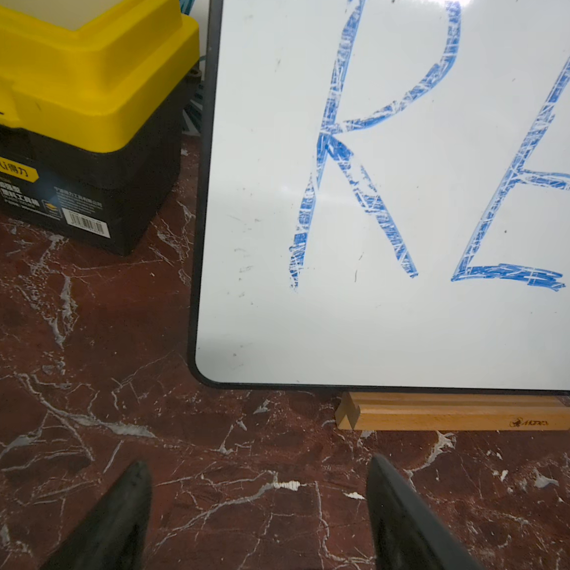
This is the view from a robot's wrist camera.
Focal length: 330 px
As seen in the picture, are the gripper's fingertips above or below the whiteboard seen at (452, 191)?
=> below
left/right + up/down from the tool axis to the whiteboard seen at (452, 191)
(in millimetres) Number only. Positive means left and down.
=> [-109, -46]
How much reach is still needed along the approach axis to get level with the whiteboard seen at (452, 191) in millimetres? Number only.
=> 125
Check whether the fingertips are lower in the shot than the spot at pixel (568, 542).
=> no
